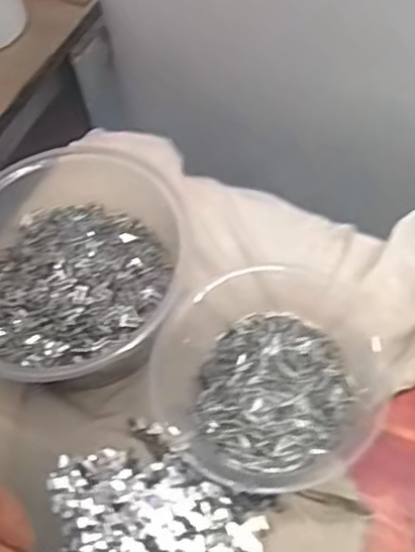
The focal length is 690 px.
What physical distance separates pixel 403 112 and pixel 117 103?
274 mm

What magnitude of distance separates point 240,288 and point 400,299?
9.8 centimetres

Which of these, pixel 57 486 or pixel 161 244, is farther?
pixel 161 244

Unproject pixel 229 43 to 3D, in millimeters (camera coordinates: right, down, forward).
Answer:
(20, -206, 587)

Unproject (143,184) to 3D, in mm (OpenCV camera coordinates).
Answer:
(-39, -58, 422)

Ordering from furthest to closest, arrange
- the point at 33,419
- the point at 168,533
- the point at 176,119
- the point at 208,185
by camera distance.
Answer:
the point at 176,119, the point at 208,185, the point at 33,419, the point at 168,533

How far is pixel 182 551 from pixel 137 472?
46 mm

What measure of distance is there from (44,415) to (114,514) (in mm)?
71

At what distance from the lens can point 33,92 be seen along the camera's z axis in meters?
0.524

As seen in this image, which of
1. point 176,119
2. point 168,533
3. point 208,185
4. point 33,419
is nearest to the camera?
point 168,533

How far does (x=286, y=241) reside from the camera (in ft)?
1.523

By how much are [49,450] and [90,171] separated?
163 millimetres

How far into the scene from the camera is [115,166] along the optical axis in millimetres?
418

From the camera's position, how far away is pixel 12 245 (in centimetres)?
42.3

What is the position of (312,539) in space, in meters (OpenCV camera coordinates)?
(0.052, 0.130, 0.361)

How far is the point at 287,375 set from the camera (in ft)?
1.291

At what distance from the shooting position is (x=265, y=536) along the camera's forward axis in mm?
364

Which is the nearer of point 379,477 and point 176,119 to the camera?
point 379,477

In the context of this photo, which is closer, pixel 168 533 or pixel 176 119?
pixel 168 533

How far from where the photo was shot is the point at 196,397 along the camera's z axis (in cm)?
40.3

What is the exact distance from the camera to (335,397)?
38.5cm

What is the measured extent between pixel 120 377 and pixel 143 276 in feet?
0.217

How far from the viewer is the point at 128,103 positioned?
661mm
